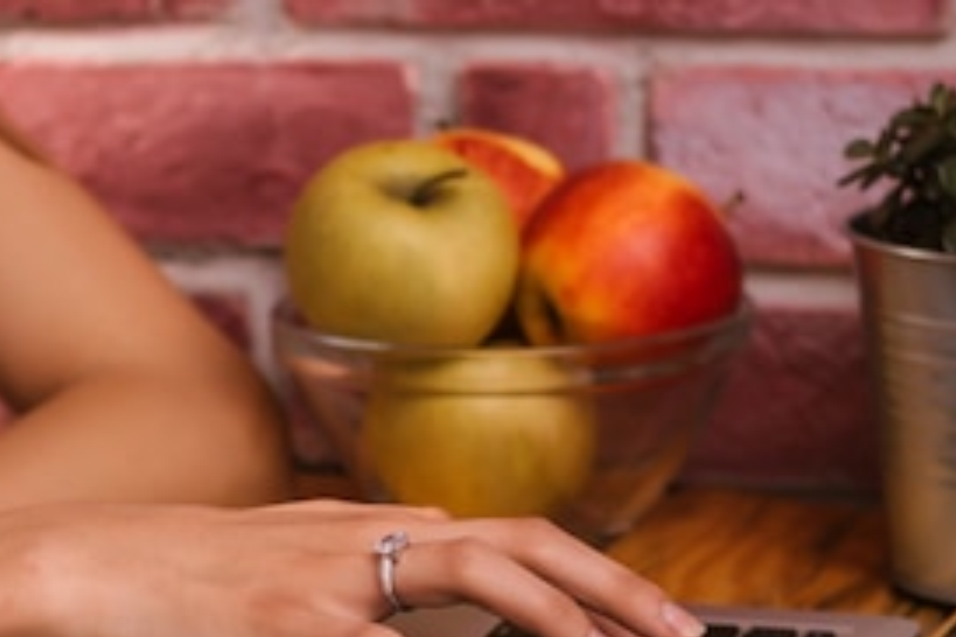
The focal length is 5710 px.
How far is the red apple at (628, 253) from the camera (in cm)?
202.8
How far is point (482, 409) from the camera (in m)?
2.017
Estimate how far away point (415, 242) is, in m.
2.014
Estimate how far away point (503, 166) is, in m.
2.086
